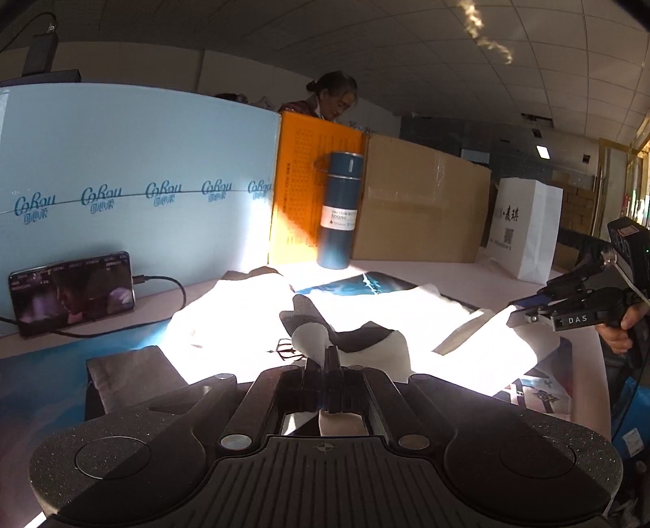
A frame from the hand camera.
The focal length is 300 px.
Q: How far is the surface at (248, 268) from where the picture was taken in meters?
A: 0.50 meters.
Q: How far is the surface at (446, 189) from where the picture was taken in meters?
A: 0.67 meters.
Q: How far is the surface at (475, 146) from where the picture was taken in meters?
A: 5.11 meters.
